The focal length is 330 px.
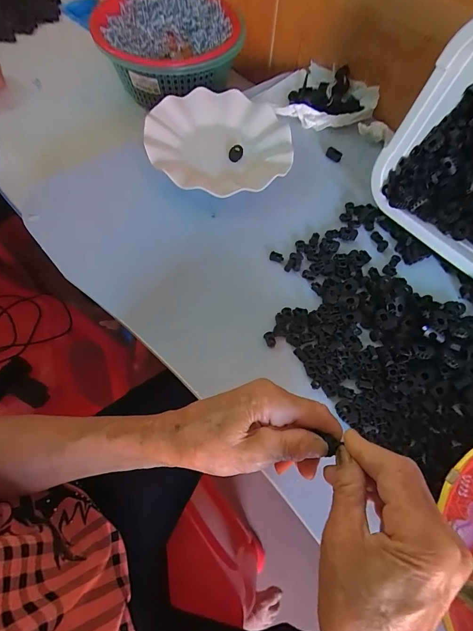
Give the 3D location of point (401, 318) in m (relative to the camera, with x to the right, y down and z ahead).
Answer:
(0.173, 0.004, 0.343)

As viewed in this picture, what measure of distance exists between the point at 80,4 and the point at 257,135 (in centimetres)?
57.3

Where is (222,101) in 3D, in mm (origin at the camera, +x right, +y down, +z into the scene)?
(-19, -294, 462)

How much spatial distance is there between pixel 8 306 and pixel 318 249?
1.767ft

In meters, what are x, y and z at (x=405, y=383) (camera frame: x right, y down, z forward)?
(0.161, 0.065, 0.310)

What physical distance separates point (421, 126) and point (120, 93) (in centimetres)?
52.3

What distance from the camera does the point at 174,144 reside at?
17.59 inches

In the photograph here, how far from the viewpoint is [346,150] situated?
453 millimetres

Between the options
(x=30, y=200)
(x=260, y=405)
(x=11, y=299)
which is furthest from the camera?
(x=30, y=200)

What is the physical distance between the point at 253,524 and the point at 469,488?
763 mm

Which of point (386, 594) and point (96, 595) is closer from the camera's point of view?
point (386, 594)

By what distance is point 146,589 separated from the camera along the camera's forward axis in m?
0.381

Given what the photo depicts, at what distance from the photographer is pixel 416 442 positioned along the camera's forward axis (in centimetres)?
28.9

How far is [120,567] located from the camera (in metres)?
0.306

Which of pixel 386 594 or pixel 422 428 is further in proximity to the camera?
pixel 422 428

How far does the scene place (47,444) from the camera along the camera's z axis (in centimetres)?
25.5

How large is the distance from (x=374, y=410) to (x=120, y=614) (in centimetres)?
28.3

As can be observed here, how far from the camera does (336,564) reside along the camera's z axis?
0.170 metres

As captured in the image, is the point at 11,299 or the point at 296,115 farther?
the point at 11,299

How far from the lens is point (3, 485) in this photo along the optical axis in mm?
263

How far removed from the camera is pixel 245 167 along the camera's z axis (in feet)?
1.415

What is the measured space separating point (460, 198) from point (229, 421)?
1.203 ft

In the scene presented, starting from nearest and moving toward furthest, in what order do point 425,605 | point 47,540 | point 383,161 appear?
point 425,605 → point 47,540 → point 383,161
